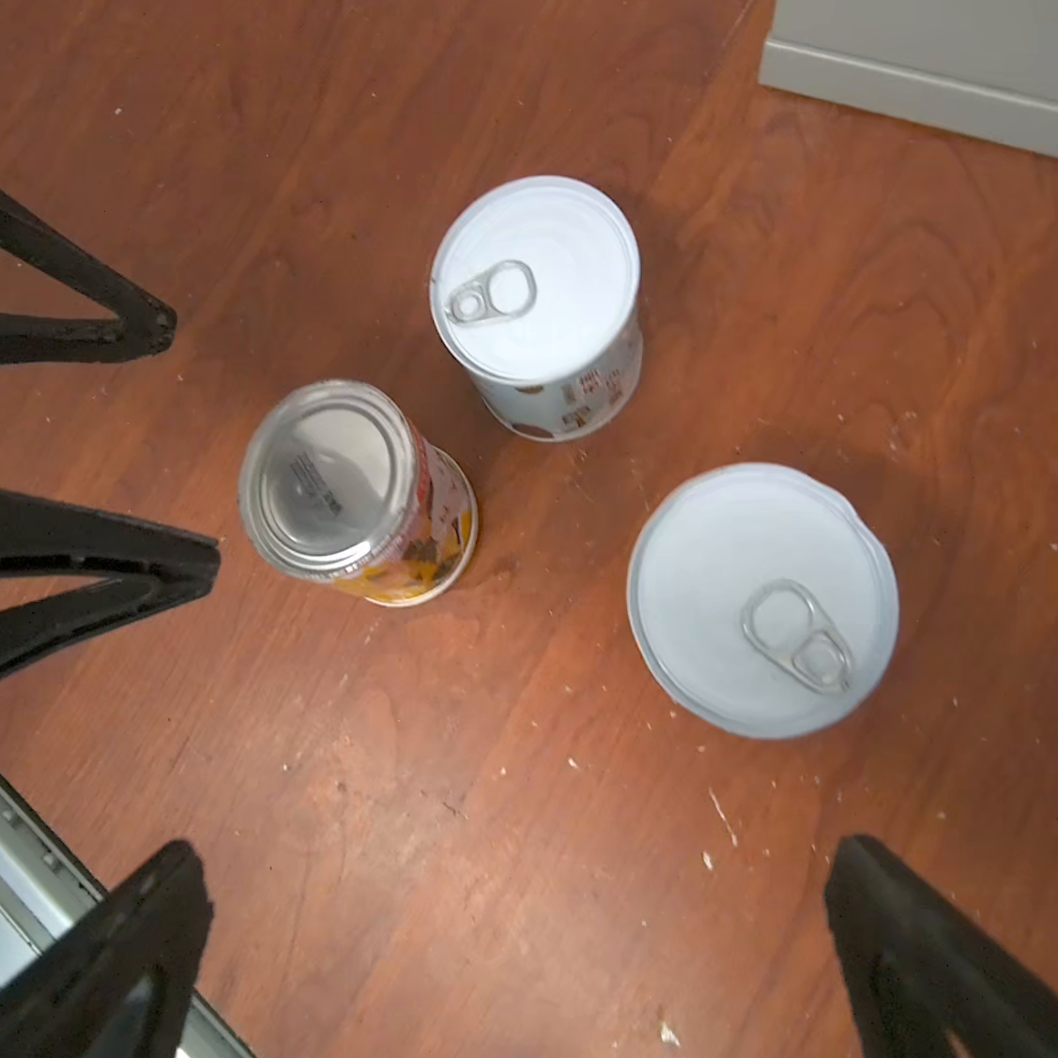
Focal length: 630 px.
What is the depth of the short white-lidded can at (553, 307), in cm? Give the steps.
Actual span ≈ 7.3 cm
Endpoints: (432, 312), (636, 305)
Apparent span = sqrt((636 - 432)^2 + (312 - 305)^2) = 204 px
Distance = focal length * actual span / apparent span = 630 * 7.3 / 204 = 22.5 cm
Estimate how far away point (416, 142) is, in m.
0.324
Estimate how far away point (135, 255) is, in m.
0.350
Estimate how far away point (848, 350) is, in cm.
25.5
